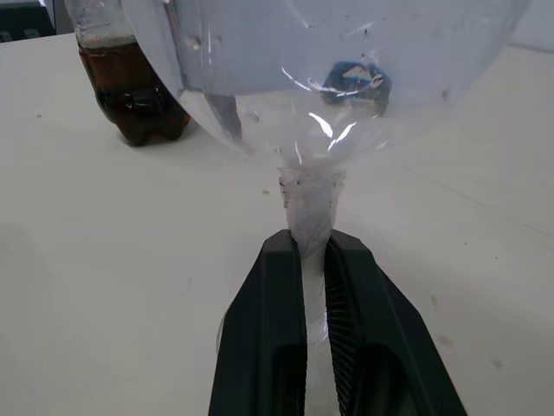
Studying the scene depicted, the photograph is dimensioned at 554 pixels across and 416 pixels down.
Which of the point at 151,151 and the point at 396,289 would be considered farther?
the point at 151,151

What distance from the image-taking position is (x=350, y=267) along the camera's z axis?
73 mm

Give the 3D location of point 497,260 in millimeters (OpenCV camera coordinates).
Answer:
(115, 27, 171)

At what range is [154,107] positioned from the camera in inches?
9.48

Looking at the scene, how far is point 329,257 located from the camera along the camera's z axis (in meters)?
0.08

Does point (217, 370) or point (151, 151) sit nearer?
point (217, 370)

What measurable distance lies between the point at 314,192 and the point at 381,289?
1.09 inches

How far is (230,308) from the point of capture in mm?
66

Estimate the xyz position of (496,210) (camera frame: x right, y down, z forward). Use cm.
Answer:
(13.6, 0.2, 20.3)

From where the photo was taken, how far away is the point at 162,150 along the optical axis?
0.26 meters

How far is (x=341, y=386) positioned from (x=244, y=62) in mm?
94

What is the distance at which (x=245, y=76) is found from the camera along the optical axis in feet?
0.36

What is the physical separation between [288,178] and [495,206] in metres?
0.18

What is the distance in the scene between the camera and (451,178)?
0.742 ft

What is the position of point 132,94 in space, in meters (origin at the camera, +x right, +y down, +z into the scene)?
(-0.094, -0.077, 0.236)

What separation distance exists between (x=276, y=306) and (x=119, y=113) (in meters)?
0.22

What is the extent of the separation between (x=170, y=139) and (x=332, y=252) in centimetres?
21.4

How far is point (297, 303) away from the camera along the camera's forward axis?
0.06 meters

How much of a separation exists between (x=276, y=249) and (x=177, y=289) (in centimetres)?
9.3

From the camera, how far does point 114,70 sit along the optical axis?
0.751 ft
